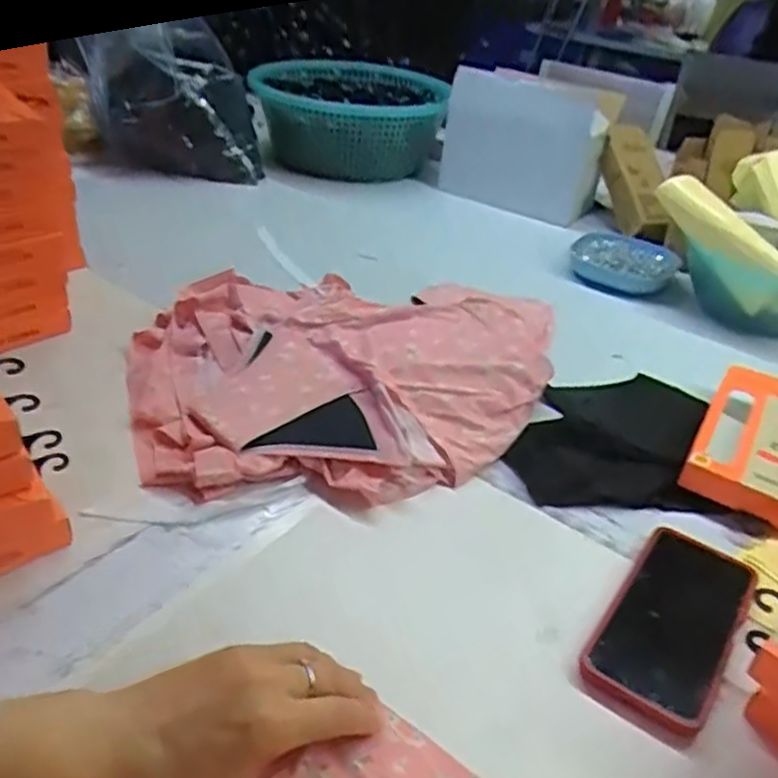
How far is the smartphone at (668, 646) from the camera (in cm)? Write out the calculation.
Opposite edges: (713, 548), (631, 710)
Actual span parallel to the image plane ≈ 12.8 cm
Span in pixels = √((713 − 631)² + (710 − 548)²) = 182 px
Focal length ≈ 720 px
Distance from the camera = focal length × actual span / span in pixels = 720 × 12.8 / 182 = 50.6 cm
